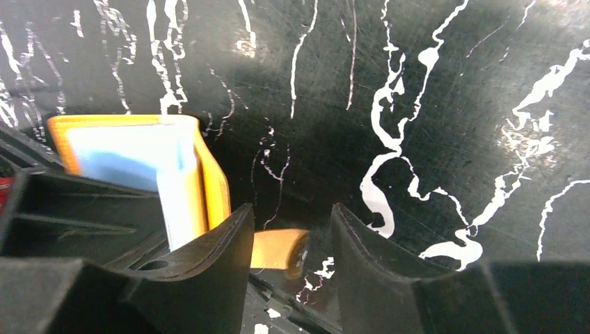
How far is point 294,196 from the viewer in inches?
6.93

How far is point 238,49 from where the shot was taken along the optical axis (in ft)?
0.497

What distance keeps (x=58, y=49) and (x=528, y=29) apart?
27.7 centimetres

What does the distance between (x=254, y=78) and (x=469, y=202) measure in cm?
11.8

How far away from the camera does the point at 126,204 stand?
16.2cm

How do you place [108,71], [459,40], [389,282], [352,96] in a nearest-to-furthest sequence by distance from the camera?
[389,282], [459,40], [352,96], [108,71]

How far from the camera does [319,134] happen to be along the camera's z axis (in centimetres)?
15.2

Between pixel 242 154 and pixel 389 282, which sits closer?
pixel 389 282

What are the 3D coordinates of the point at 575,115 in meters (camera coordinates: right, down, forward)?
(0.098, -0.019, 0.105)

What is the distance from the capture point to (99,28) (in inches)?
7.39

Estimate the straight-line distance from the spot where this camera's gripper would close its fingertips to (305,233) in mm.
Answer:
42

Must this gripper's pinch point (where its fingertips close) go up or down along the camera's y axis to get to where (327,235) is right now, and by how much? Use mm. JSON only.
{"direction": "down", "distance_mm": 20}

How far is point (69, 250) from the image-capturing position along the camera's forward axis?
13.9 centimetres

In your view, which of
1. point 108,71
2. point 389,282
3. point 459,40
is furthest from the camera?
point 108,71

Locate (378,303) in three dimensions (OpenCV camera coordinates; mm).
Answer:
(19, 31, 69)

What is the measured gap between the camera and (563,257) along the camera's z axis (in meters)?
0.126

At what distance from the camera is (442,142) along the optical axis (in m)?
0.128

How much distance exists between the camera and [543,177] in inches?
4.60

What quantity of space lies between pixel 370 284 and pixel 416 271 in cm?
1.3

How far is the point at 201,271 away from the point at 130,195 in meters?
0.117

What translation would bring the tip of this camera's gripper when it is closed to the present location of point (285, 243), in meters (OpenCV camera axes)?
(-0.005, 0.028, 0.045)

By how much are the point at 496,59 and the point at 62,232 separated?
0.650 feet

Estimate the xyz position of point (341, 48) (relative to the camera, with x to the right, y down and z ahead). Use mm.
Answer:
(20, -52, 130)

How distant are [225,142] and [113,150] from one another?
0.204ft

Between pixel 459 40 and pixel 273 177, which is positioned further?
pixel 273 177

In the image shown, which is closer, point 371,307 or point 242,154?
point 371,307

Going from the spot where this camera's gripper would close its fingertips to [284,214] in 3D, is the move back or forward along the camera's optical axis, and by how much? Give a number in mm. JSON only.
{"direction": "forward", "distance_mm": 36}
